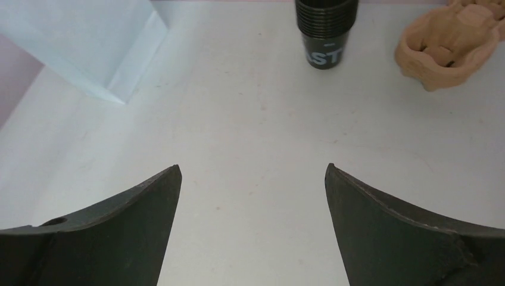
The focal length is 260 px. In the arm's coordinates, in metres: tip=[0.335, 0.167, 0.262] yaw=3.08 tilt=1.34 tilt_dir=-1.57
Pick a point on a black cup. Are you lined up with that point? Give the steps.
Black cup: at (325, 16)
Going straight down, the gripper lands at: (293, 226)
Gap right in the image ≈ 0.071 m
Gap up in the image ≈ 0.256 m
Image right, in the arm's axes = (cos(yaw), sin(yaw)) = (cos(3.08), sin(3.08)) = (-0.998, 0.062)
Image up, in the arm's axes = (-sin(yaw), cos(yaw)) = (-0.062, -0.998)
Move = gap right · image right + gap up · image up = 0.071 · (-0.998, 0.062) + 0.256 · (-0.062, -0.998) = (-0.087, -0.251) m
New position = tip + move = (0.335, 0.167) + (-0.087, -0.251) = (0.248, -0.084) m
Length of the move = √((-0.087)² + (-0.251)²) = 0.266 m
Lined up (within 0.02 m)? 0.266 ≥ 0.02, so no
